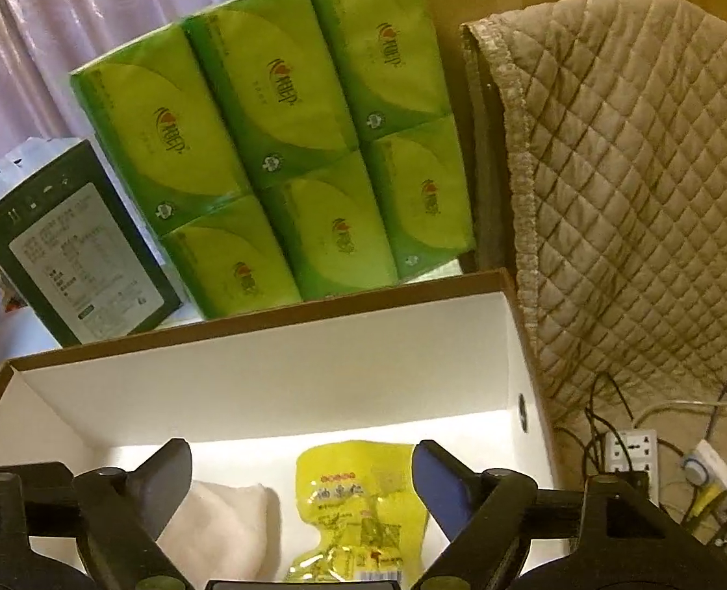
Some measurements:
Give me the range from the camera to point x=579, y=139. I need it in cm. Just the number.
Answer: 41.6
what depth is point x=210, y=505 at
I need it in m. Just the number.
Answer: 0.263
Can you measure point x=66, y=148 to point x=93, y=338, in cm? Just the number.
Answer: 18.2
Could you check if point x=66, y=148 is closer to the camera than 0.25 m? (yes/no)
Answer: No.
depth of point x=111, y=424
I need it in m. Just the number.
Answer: 0.328
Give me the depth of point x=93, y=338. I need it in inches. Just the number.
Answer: 16.2
